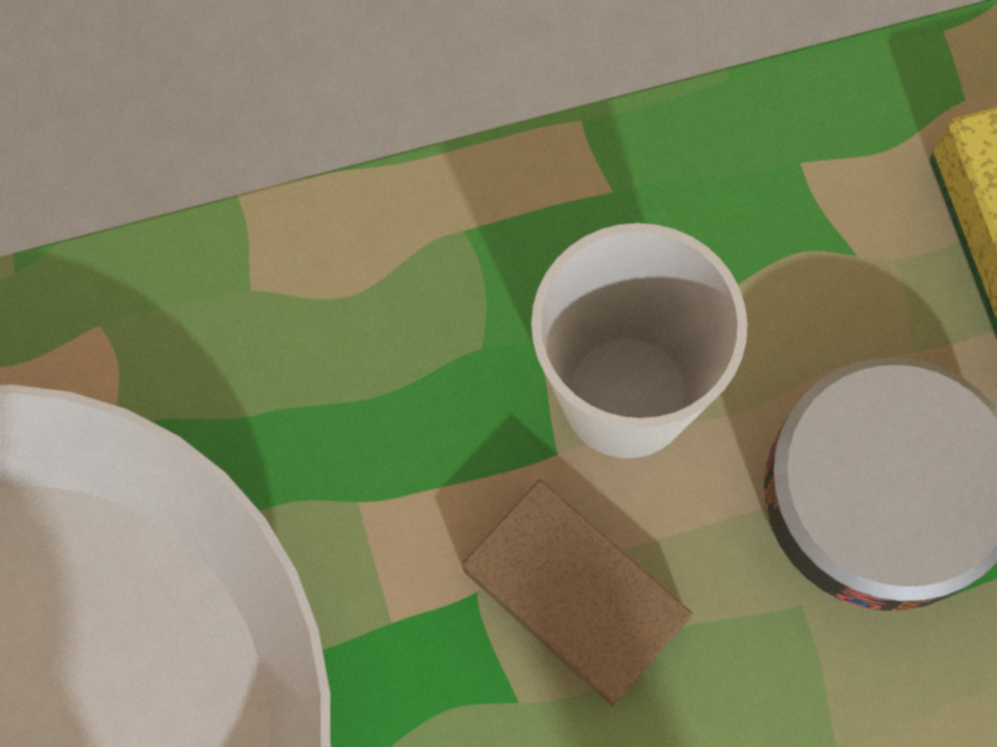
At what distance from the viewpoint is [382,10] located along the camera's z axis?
4.783ft

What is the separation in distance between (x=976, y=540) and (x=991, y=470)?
0.082 ft

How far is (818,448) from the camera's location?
0.52 meters

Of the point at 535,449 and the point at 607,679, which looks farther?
the point at 535,449

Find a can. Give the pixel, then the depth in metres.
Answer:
(887, 484), 0.519 metres

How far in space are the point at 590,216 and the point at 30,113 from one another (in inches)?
39.09

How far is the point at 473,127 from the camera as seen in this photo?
55.92 inches

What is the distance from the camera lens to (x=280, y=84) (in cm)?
144.0

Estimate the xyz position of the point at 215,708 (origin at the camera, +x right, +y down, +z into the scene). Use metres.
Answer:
(-0.099, 0.117, 0.536)

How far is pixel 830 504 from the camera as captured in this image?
518mm

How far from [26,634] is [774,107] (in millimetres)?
342

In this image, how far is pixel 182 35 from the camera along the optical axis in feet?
4.78

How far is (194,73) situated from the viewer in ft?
4.74

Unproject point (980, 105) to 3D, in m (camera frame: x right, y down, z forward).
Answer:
(0.187, -0.104, 0.595)

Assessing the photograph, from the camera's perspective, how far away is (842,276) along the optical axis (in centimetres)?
57.7

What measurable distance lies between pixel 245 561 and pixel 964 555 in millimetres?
243

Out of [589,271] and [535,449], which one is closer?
[589,271]

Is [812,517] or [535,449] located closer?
[812,517]
